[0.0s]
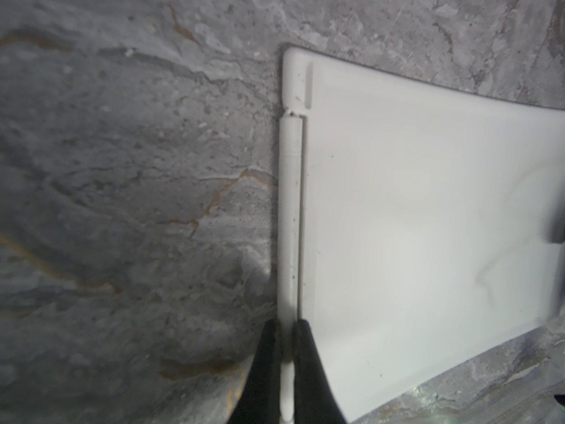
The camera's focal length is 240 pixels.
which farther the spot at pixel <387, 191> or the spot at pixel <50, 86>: The spot at pixel <387, 191>.
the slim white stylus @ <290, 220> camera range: 9 centimetres.
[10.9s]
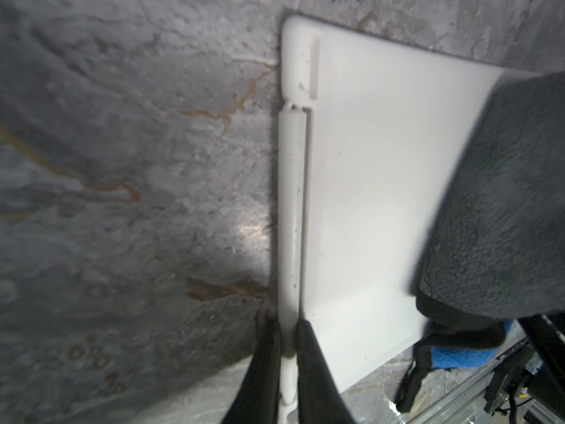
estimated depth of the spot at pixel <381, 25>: 7 centimetres.
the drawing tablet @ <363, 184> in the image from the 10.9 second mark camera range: 9 centimetres.
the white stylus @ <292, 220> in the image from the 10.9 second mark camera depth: 8 centimetres.
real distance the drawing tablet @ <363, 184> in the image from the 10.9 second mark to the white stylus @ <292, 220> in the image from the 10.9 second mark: 3 centimetres.
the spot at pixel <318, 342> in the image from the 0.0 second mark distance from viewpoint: 11 centimetres.
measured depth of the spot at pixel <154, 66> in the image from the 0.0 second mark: 6 centimetres.
